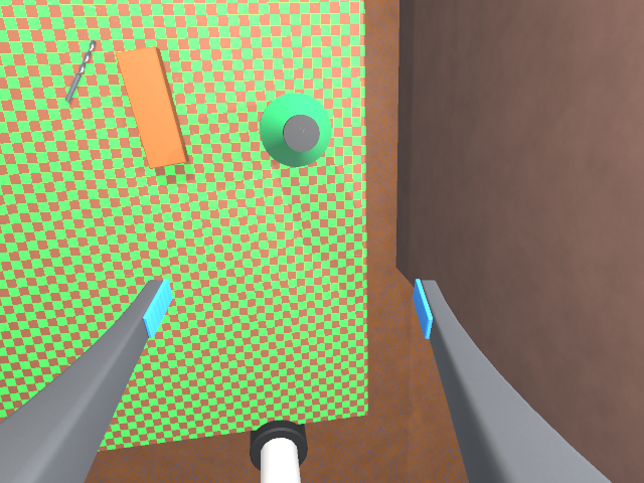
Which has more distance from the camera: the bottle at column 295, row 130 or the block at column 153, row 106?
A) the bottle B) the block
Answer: B
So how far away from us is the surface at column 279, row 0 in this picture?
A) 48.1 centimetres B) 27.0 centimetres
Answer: A
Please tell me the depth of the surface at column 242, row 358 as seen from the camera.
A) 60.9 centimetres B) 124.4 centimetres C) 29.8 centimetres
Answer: A
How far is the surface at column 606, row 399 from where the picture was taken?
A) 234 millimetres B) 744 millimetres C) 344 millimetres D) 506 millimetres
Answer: D
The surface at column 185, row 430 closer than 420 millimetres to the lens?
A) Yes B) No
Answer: B
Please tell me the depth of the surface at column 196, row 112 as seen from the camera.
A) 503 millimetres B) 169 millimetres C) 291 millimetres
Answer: A
